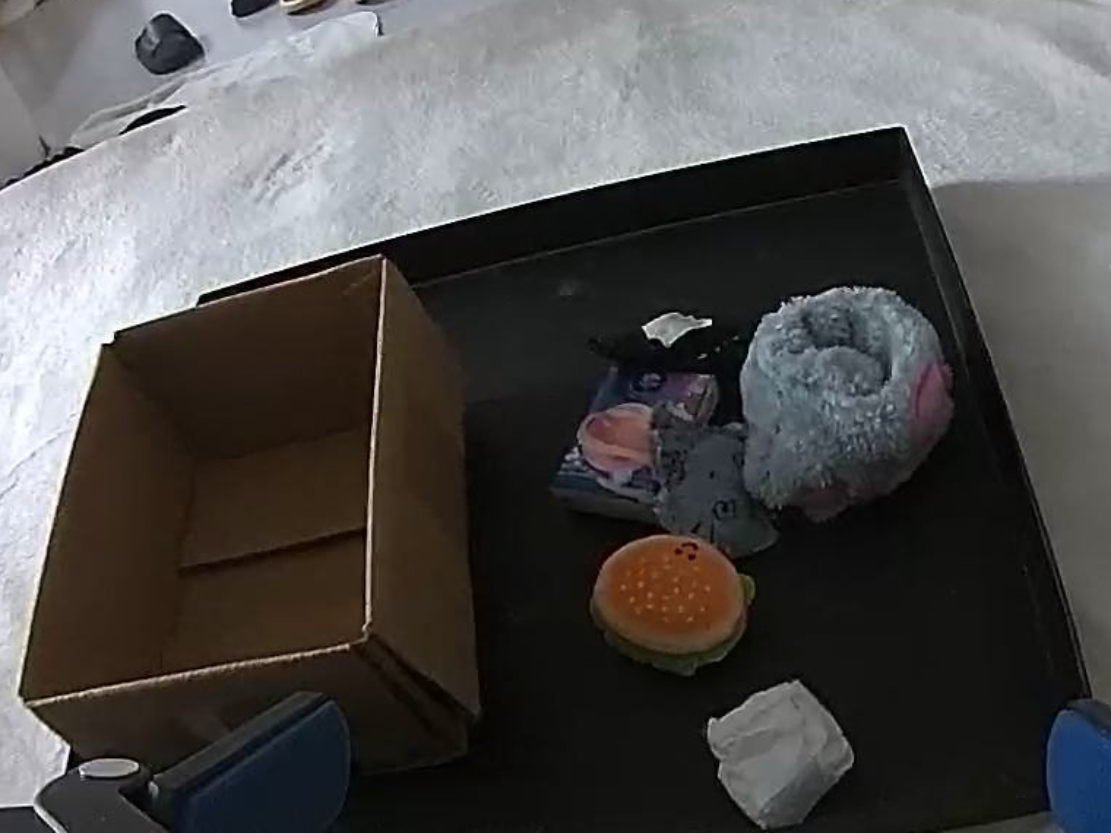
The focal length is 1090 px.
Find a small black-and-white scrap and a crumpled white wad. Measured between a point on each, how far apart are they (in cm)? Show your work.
Small black-and-white scrap: at (667, 341), depth ≈ 45.8 cm
Crumpled white wad: at (779, 750), depth ≈ 33.6 cm
Offset across the image ≈ 14.5 cm
Depth offset = 45.8 - 33.6 = 12.2 cm
Total distance = √(offset across the image² + depth offset²) = √(14.5² + 12.2²) = 18.9 cm
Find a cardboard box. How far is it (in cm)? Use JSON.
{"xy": [258, 531], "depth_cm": 45.6}
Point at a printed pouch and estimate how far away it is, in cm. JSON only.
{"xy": [630, 443], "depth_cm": 43.4}
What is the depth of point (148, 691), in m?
0.314
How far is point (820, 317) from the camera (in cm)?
40.6
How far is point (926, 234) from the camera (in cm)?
49.5
